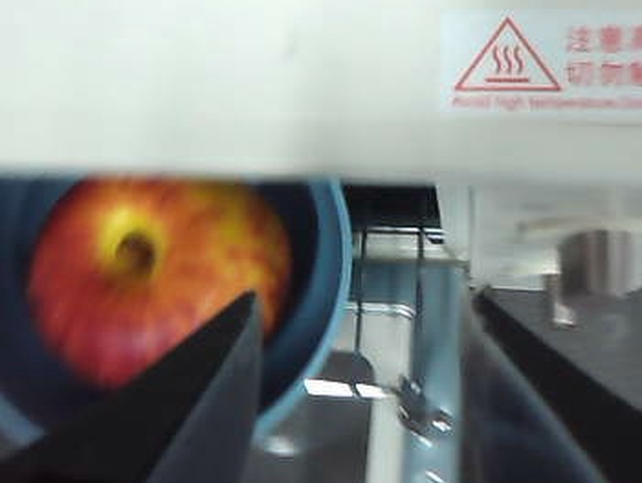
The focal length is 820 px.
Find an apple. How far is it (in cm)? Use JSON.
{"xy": [142, 258], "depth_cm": 22.8}
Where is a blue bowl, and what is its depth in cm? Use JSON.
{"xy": [28, 390], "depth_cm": 23.1}
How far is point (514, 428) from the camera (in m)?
0.102
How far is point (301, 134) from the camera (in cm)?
17.0
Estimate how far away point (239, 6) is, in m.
0.179
